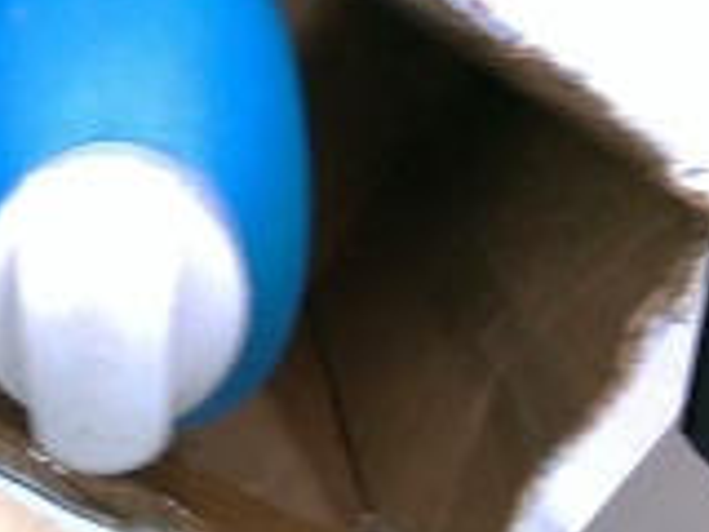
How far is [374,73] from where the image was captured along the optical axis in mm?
300

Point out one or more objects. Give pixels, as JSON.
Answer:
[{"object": "white cap", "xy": [104, 308]}]

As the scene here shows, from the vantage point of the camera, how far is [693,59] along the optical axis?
0.305m

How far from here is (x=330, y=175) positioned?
31.0 cm

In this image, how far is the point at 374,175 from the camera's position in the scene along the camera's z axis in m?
0.312
